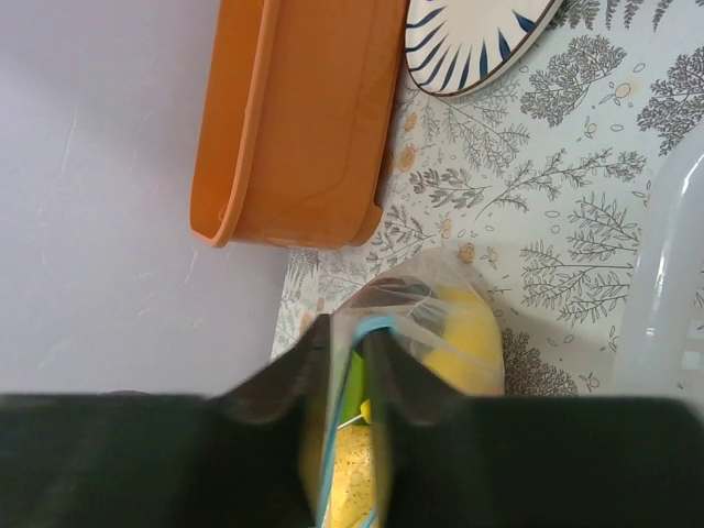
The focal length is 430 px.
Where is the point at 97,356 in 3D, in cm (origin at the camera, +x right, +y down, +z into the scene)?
(-38.6, 13.3, 64.8)

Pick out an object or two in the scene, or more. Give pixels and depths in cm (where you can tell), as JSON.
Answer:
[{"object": "blue zipper", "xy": [375, 326]}, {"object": "speckled lemon", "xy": [356, 484], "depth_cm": 20.8}, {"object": "yellow fruit", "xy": [468, 347]}]

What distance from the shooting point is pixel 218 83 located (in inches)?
23.32

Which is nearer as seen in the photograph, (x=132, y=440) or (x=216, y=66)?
(x=132, y=440)

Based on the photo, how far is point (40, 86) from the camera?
0.55m

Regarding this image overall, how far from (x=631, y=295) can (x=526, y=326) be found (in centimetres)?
16.3

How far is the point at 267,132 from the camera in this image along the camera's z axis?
385 millimetres

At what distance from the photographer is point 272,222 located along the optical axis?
41.9 cm

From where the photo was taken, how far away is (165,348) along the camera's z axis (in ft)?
2.27

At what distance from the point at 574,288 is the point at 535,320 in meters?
0.04

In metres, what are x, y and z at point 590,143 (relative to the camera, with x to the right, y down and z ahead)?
(0.152, -0.080, 0.273)

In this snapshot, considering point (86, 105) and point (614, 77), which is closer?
point (614, 77)

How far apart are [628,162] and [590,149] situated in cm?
2.8

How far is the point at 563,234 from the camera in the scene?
282mm

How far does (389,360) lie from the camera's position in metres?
0.10

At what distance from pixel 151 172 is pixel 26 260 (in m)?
0.20

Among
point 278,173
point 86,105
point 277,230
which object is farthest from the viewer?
point 86,105

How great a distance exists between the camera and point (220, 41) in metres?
0.58
